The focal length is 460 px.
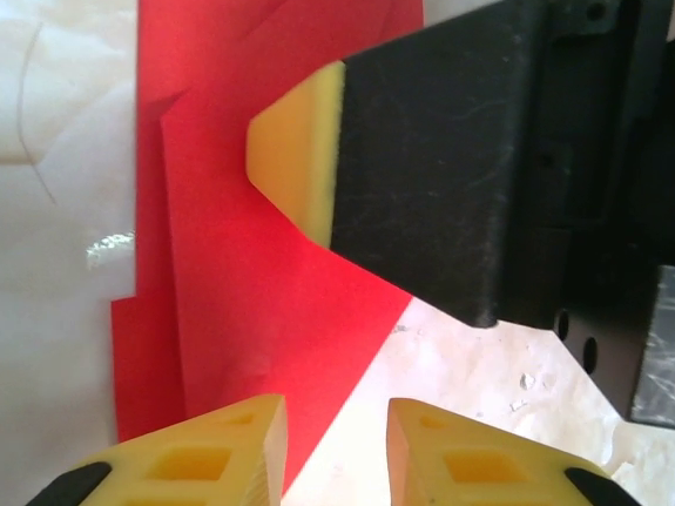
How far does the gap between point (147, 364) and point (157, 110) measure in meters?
0.06

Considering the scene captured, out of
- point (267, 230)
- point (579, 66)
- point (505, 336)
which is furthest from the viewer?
point (505, 336)

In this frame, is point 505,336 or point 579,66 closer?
point 579,66

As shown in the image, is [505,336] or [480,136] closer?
[480,136]

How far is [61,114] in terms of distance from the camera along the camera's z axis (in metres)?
0.10

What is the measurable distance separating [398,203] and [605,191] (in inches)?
1.27

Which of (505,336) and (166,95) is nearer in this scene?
(166,95)

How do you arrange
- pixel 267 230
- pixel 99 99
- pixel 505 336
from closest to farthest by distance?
pixel 99 99 < pixel 267 230 < pixel 505 336

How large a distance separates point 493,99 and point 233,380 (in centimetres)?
9.0

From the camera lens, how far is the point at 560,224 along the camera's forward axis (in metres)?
0.08

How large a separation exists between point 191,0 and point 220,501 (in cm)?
11.1

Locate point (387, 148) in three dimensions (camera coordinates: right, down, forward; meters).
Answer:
(0.009, -0.018, 0.080)

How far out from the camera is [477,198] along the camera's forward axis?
0.08 m

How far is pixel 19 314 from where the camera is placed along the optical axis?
93 millimetres

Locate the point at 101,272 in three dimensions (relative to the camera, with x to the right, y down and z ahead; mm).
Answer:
(-52, 4, 102)

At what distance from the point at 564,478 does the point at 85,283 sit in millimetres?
96

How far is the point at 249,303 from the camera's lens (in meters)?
0.12

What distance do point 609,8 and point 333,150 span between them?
0.05m

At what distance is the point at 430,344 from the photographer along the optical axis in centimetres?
16.0

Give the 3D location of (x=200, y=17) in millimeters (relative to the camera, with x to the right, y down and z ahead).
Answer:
(-34, -59, 114)

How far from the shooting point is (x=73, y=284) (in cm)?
9.9

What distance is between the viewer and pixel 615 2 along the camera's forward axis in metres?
0.07

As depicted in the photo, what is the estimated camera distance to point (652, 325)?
0.193ft
